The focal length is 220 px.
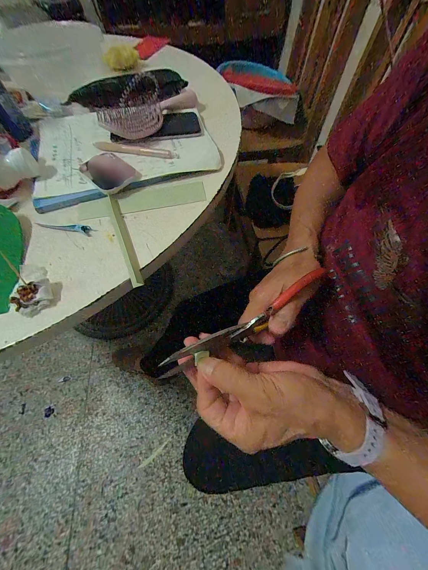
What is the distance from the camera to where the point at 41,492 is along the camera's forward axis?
70.0 cm

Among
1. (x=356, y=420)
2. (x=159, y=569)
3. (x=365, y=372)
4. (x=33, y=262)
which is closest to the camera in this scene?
(x=356, y=420)

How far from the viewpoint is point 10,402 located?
2.697 ft

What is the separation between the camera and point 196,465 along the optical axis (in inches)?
19.13

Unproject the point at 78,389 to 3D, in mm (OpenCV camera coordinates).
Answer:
(-522, 406, 858)

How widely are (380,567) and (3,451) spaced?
1068mm

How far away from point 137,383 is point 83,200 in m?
0.755

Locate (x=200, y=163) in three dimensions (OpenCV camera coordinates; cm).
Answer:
(-2.3, -20.1, 36.8)

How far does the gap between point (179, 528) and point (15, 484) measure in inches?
21.41

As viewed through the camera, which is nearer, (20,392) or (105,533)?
(105,533)

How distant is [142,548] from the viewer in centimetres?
64.5

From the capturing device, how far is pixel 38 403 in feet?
2.716

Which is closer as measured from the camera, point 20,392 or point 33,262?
point 33,262

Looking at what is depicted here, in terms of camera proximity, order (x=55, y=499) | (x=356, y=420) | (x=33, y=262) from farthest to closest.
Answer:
(x=55, y=499), (x=33, y=262), (x=356, y=420)

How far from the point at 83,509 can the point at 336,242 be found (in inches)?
40.03

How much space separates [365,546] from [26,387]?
107.5 cm

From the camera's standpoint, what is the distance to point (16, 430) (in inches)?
31.02

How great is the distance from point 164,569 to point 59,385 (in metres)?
0.658

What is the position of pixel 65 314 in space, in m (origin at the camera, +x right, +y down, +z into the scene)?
(-0.170, 0.034, 0.253)

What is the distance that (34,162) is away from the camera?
34.0cm

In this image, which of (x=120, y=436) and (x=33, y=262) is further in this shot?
(x=120, y=436)

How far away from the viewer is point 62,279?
0.275m

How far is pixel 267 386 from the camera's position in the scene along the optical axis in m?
0.178
